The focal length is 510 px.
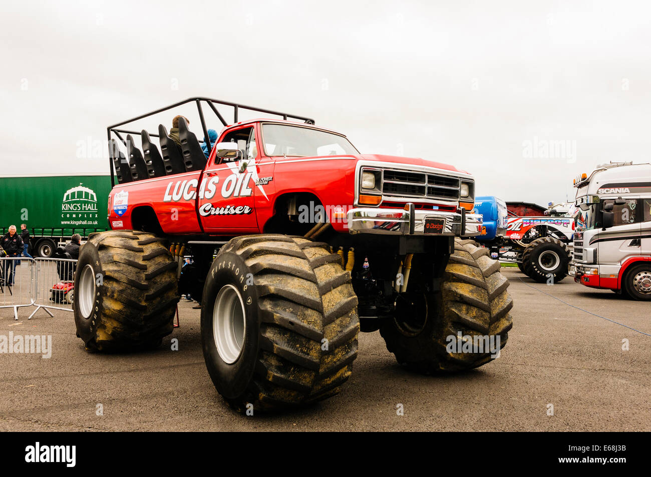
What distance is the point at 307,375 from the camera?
392cm

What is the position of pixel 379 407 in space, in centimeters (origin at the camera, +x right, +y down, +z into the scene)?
(49, 153, 461)

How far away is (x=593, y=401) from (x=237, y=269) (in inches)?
142

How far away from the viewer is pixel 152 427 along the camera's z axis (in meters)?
4.04

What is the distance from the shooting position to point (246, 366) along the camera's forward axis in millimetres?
4066

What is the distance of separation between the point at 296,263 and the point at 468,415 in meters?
2.03

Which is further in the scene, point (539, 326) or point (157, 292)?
point (539, 326)

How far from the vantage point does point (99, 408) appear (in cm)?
445

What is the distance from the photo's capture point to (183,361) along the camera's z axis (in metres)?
6.37

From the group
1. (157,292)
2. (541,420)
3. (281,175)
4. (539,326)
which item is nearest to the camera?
(541,420)

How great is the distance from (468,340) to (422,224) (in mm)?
1575

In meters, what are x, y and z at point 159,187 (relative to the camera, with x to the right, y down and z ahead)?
(-2.31, -0.71, 7.10)

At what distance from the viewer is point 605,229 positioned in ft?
45.4

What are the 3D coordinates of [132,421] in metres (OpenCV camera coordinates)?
(-1.58, 1.50, 4.17)

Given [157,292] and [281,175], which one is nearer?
[281,175]

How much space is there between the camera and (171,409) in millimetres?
4469

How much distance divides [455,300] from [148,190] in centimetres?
464

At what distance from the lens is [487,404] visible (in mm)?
4738

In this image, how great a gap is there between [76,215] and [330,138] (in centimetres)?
2400

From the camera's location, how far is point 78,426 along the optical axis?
405 cm

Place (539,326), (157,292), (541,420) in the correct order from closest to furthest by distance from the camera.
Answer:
(541,420)
(157,292)
(539,326)

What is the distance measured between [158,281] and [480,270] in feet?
13.0
